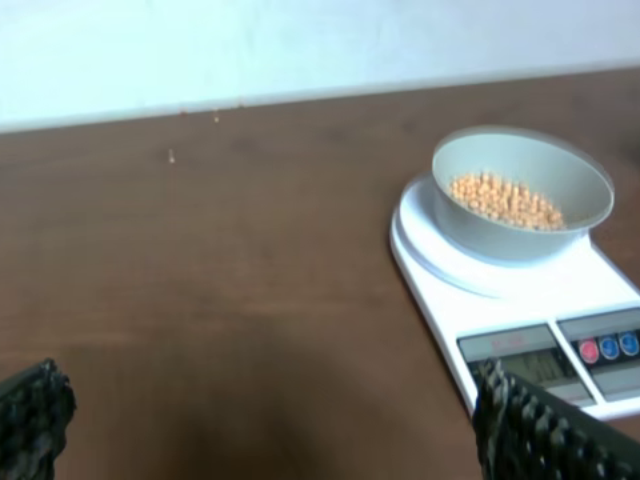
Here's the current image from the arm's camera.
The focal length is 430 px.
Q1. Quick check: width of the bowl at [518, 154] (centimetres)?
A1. approx. 11.5 cm

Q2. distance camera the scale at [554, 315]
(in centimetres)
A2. approx. 29.2 cm

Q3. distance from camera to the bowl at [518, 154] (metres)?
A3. approx. 0.343 m

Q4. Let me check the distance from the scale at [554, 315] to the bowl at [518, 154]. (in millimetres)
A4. approx. 130 mm

